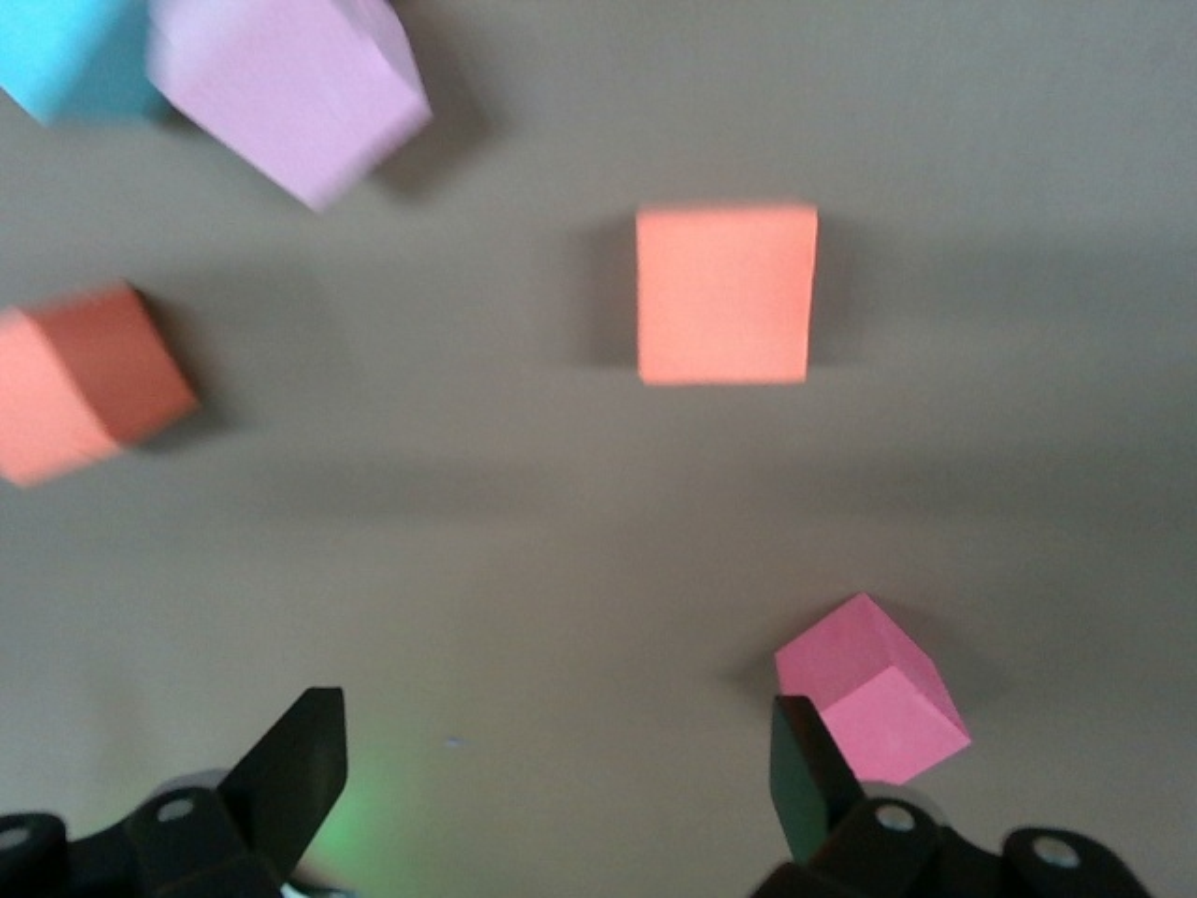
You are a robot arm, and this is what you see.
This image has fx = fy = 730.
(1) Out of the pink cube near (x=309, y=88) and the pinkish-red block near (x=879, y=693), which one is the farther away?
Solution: the pinkish-red block
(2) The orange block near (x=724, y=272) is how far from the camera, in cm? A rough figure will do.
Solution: 25 centimeters
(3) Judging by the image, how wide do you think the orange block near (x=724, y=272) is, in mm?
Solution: 61 millimeters
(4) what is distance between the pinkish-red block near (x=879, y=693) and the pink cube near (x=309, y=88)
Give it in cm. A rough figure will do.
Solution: 33 centimeters
